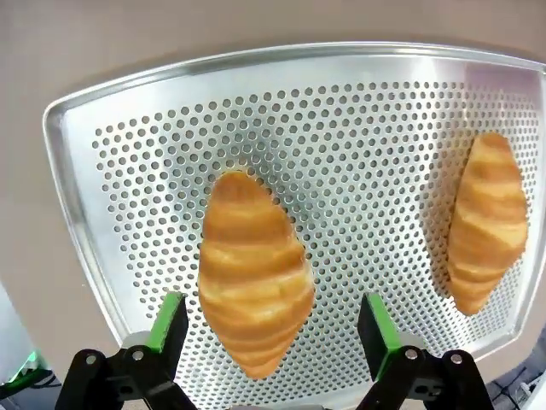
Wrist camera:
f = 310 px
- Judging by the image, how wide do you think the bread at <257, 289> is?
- 6.6 cm
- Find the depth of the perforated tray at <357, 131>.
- 18.0 cm
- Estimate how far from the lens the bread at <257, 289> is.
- 15.7 cm
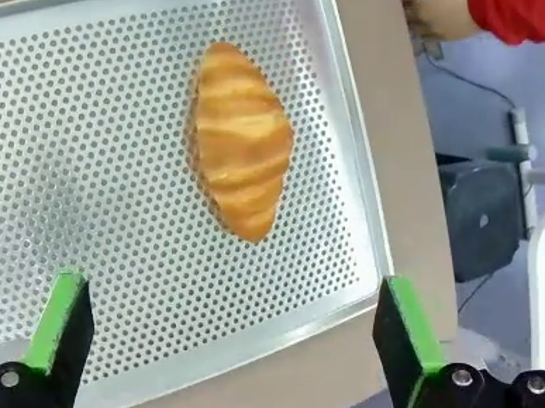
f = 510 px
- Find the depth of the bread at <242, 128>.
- 34.1 cm
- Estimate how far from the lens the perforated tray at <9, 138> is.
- 33.1 cm
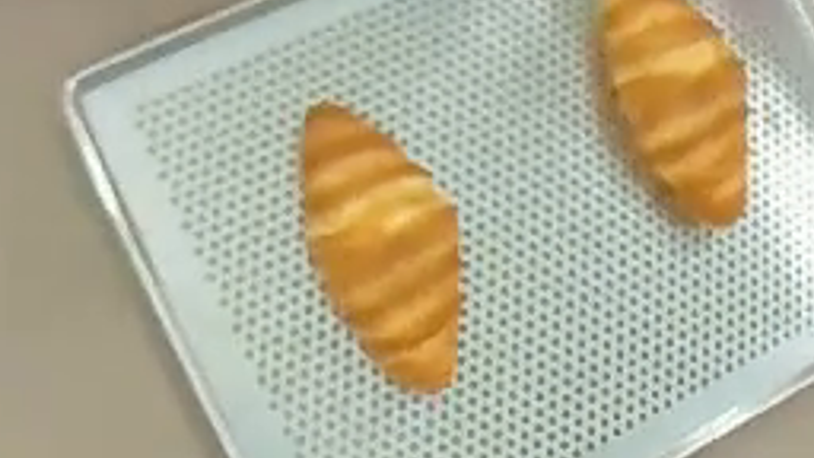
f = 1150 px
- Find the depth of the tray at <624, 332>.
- 59.7 cm
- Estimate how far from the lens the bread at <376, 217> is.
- 52.6 cm
